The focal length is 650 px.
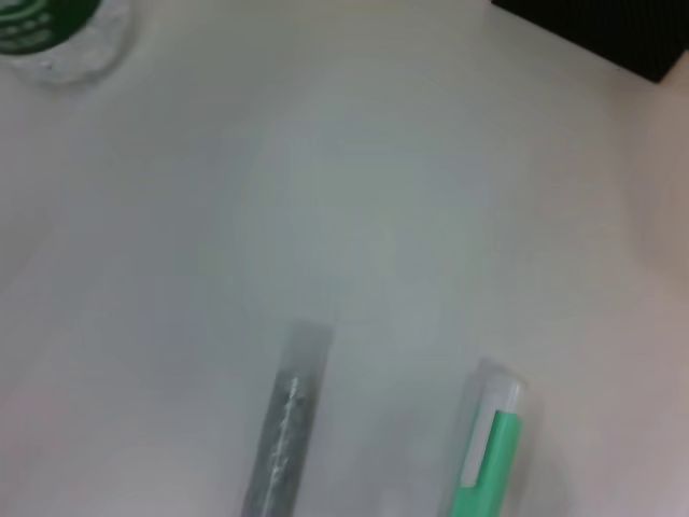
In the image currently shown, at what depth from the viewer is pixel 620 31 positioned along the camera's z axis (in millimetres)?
226

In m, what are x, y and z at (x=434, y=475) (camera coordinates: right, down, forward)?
(0.027, 0.070, 0.213)

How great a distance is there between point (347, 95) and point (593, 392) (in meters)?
0.14

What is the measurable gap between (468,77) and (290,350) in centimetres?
12.3

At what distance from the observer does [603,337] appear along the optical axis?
0.721 ft

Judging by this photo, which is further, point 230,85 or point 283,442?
point 230,85

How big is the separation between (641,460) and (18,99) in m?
0.26

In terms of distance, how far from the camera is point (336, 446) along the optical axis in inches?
8.57

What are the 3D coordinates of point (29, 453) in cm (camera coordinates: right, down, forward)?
(-11.0, 6.6, 22.5)

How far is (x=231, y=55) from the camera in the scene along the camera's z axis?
0.26 metres

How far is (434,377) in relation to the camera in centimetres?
22.1

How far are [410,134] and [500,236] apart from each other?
5.1cm

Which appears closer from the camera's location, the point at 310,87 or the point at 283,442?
the point at 283,442

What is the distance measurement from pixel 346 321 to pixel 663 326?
4.18 inches

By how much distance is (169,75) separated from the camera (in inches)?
10.19

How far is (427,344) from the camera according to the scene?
0.22 meters

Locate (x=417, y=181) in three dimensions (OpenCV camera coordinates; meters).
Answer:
(0.024, -0.029, 0.240)

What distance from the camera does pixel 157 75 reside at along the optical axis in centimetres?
25.9

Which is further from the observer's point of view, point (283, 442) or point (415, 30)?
point (415, 30)

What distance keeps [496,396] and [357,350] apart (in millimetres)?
49

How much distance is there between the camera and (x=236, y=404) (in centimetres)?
22.4
